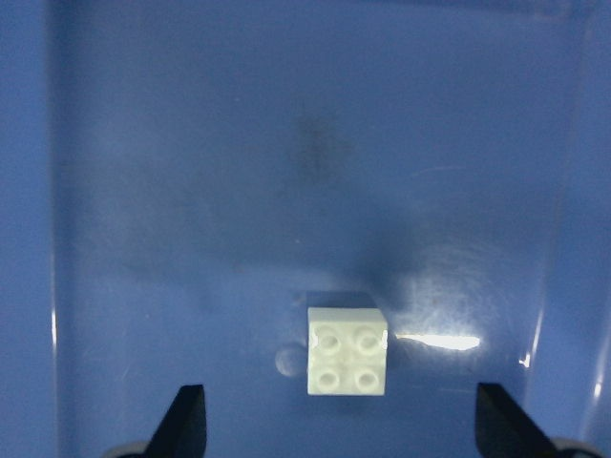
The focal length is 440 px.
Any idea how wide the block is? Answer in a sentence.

The breadth of the block is about 3.3 centimeters.

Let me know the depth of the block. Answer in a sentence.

The depth of the block is 18.7 centimeters.

